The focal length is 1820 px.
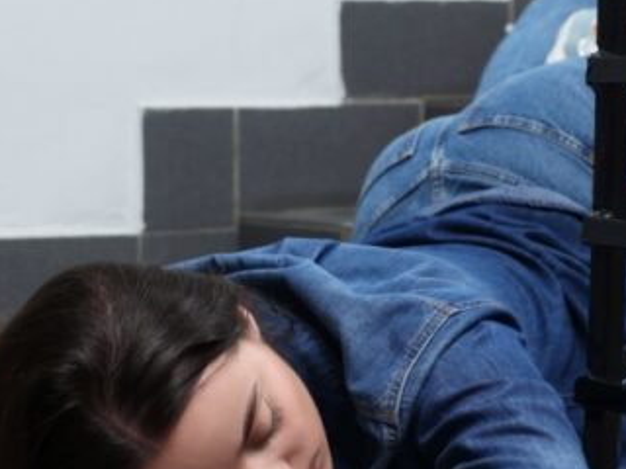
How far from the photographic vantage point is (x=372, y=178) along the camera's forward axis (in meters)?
2.17

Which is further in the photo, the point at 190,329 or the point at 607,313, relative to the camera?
the point at 607,313

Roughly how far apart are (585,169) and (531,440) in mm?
651

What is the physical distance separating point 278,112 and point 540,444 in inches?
66.8

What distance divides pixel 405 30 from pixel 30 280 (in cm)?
80

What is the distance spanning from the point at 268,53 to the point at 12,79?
45 centimetres

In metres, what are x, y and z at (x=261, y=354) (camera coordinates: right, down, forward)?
(-0.04, 0.09, 1.41)

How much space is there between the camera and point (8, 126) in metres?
2.82

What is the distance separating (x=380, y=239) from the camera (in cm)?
195

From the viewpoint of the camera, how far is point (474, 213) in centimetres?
191

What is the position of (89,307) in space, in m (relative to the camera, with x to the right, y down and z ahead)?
(-0.17, 0.06, 1.39)

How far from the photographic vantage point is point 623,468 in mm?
1879

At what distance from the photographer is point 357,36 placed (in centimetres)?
310

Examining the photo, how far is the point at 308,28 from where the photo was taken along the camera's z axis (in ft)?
10.0

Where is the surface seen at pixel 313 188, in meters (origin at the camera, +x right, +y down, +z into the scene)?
(0.00, -0.08, 3.06)

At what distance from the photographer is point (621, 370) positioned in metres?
1.66

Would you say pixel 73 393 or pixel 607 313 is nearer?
pixel 73 393

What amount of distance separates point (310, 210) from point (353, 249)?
52.0 inches

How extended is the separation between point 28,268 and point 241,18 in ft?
1.81

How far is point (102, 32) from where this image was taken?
9.44ft
